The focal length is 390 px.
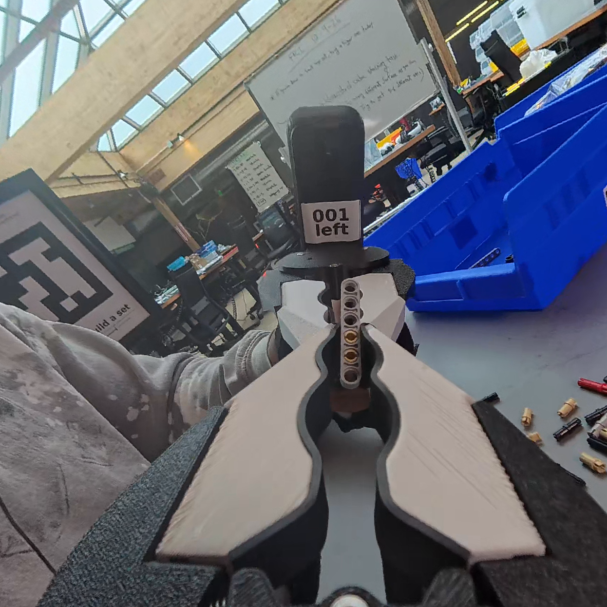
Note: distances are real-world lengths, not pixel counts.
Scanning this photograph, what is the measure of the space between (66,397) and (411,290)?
0.299 metres

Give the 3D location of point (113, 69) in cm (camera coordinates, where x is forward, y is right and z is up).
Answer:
(528.7, -205.3, 256.5)

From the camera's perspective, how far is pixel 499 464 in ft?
0.230

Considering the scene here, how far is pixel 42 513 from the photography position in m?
0.252

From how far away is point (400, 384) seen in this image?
0.098m

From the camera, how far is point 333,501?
266 mm

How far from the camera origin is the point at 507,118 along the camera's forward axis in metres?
0.684

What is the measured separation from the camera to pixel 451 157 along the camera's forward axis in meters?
4.135

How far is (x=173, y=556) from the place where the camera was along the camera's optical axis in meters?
0.061

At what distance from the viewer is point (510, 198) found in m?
0.272

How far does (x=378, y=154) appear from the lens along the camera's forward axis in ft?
9.983

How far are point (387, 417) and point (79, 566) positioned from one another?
0.066 metres

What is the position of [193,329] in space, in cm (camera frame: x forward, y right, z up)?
(379.4, -96.0, -27.5)

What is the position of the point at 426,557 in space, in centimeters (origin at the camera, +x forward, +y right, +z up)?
(6.0, 2.2, -4.4)
